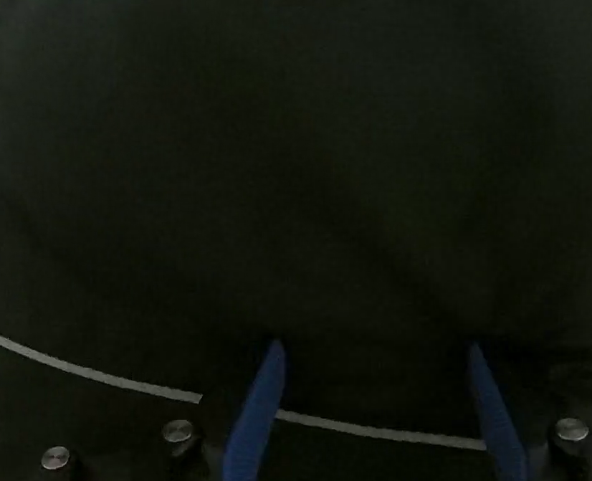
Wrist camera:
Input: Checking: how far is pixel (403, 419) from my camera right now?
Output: From the viewpoint of this photo, pixel (403, 419) is 106 mm away.
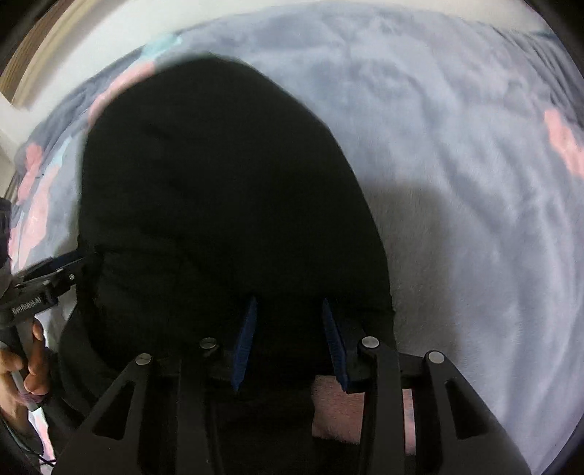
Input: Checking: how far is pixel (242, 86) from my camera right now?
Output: From the viewpoint of this photo, pixel (242, 86) is 156 mm away.
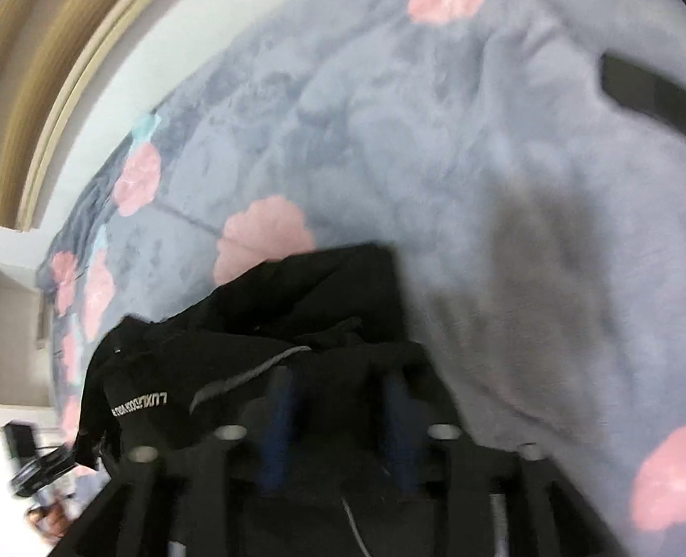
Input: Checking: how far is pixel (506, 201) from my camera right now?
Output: From the viewpoint of this photo, pixel (506, 201) is 212 mm away.
